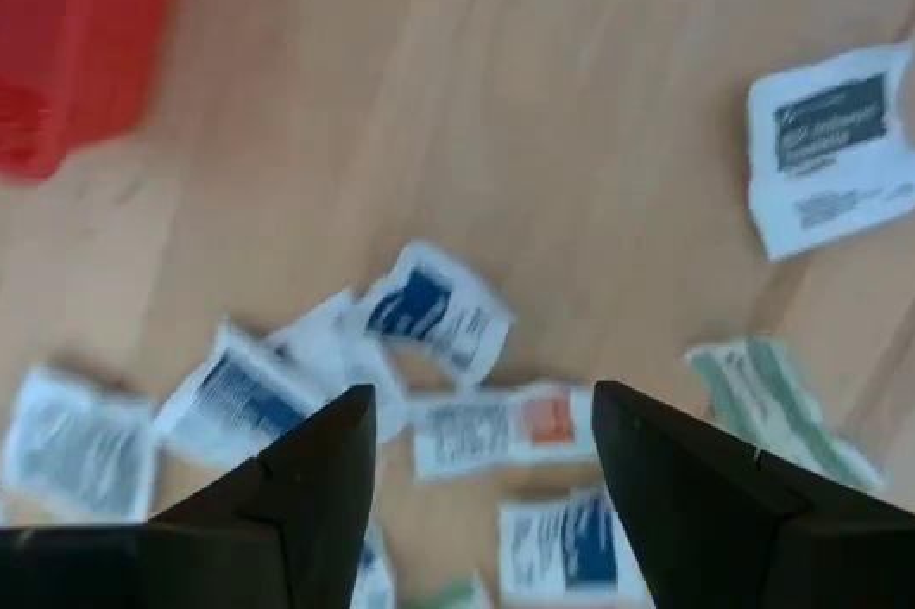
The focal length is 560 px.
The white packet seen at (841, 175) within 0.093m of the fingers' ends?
No.
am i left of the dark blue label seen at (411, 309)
No.
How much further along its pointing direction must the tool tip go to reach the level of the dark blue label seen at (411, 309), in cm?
Approx. 7.0cm.
